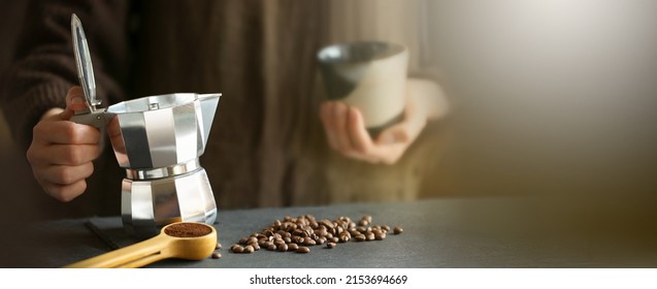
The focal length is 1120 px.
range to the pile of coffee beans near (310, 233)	104.0 centimetres
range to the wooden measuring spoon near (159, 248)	96.6 centimetres
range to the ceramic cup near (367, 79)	124.7 centimetres
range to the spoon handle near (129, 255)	94.7 centimetres
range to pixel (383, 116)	128.4 centimetres
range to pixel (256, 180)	130.9 centimetres
